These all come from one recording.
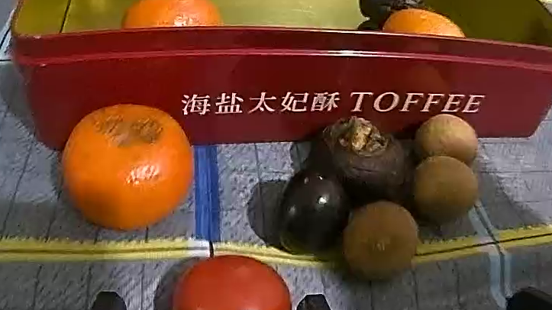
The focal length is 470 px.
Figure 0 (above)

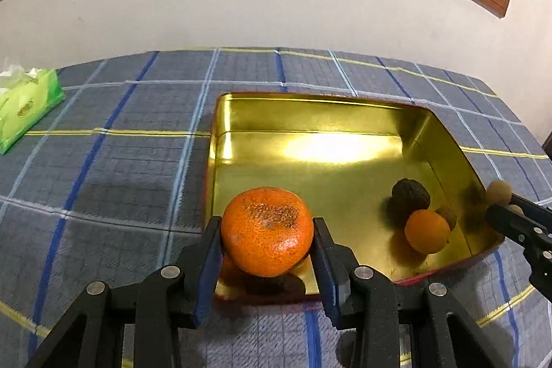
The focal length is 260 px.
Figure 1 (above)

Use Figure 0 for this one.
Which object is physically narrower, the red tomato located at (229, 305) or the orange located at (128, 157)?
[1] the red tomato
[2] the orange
[1] the red tomato
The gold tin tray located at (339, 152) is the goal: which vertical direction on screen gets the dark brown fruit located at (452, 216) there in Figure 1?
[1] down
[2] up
[2] up
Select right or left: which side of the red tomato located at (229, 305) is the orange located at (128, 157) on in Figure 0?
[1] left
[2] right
[1] left
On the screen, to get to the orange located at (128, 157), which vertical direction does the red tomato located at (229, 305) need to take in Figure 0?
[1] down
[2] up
[2] up
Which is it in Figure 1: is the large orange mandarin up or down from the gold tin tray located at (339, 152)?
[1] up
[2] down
[2] down
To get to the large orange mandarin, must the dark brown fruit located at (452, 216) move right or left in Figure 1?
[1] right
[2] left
[2] left
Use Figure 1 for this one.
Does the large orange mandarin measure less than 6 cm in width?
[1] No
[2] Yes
[2] Yes
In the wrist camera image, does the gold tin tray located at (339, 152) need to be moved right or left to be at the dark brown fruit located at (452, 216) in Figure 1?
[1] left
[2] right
[2] right
